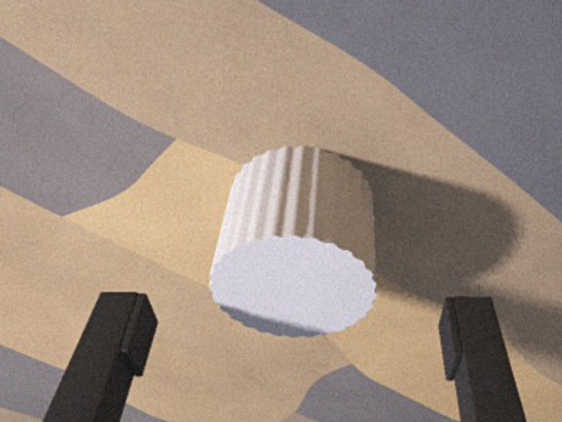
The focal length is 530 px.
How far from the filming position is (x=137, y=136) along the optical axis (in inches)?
5.52

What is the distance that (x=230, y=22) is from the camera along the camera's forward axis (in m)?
0.115

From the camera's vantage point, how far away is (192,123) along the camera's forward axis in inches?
5.33

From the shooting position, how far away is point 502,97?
120mm

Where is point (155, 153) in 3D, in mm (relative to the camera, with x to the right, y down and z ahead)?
(-33, -15, 144)

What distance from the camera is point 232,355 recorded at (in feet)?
0.703

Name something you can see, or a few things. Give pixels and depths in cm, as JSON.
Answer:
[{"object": "cap", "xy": [296, 245], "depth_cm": 11.7}]

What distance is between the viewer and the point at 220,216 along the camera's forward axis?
15.8cm

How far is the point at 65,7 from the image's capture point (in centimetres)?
11.7

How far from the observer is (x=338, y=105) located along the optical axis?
127 mm
